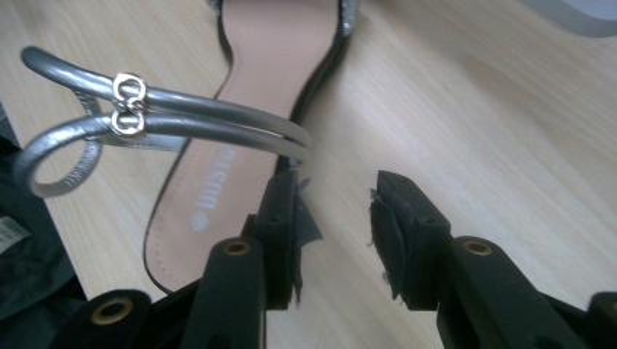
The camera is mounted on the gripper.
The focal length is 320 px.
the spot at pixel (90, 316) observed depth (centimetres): 5.5
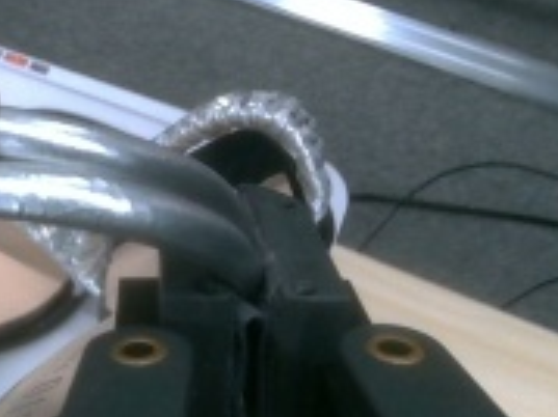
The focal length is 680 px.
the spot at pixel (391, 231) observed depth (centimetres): 124.3
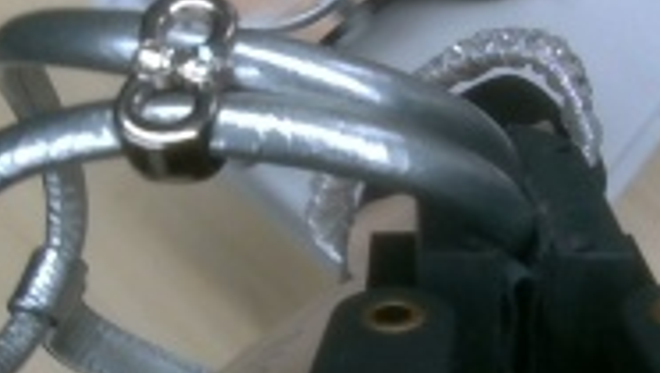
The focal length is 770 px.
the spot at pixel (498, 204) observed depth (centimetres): 8.4
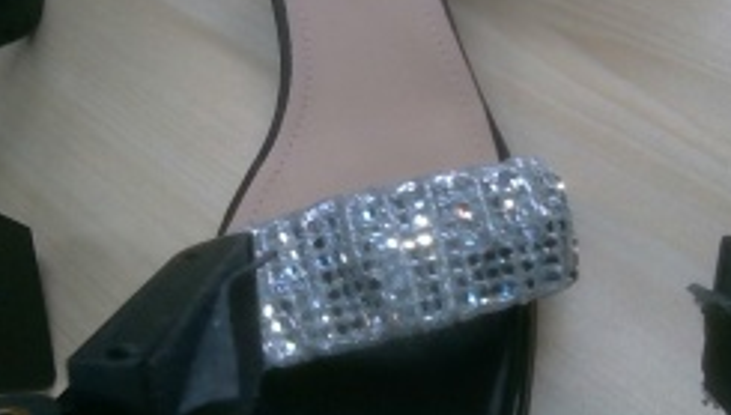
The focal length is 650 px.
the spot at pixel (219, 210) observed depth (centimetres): 20.5
